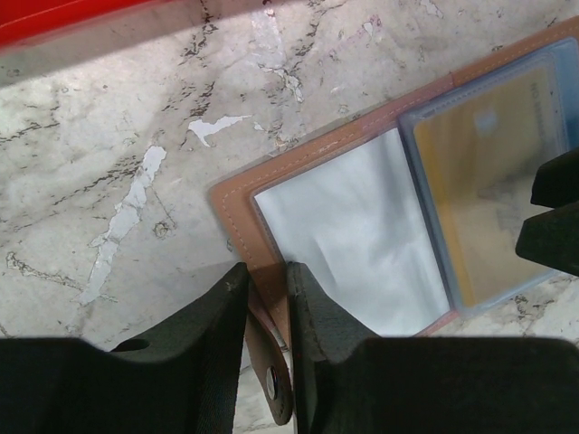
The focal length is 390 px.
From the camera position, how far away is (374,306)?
6.50 inches

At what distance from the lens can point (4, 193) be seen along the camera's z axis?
0.124 m

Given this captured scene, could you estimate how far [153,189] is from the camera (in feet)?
0.442

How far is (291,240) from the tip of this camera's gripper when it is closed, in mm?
15

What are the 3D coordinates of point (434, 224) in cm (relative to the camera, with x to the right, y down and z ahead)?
(5.8, 0.3, 15.7)

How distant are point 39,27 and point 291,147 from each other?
0.081 meters

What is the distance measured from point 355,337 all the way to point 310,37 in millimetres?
102

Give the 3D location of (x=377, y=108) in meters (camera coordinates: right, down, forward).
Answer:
(0.033, -0.040, 0.146)

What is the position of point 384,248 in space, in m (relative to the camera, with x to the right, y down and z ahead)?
(0.038, 0.013, 0.158)

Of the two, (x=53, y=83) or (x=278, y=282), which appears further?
(x=278, y=282)

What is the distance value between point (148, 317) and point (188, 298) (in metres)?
0.016

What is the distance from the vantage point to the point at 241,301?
11.9 centimetres

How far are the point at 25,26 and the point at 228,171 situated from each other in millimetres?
70

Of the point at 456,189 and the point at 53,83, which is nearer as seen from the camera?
the point at 53,83

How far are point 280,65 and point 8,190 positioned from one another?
0.097m

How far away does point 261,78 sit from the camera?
0.437 ft

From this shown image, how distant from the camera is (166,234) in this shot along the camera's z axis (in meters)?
0.140

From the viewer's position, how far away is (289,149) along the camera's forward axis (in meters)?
0.142

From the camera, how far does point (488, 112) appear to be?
14.9 centimetres

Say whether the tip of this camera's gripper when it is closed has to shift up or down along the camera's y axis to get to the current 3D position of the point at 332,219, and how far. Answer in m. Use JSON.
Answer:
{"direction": "up", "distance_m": 0.020}

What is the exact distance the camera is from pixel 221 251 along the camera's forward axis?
0.147 meters

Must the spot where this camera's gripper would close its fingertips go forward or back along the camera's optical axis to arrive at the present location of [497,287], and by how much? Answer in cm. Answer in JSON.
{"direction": "forward", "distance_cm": 2.2}

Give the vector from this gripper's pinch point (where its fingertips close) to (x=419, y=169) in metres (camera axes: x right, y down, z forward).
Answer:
(0.058, -0.038, 0.001)

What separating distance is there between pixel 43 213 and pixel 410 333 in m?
0.152
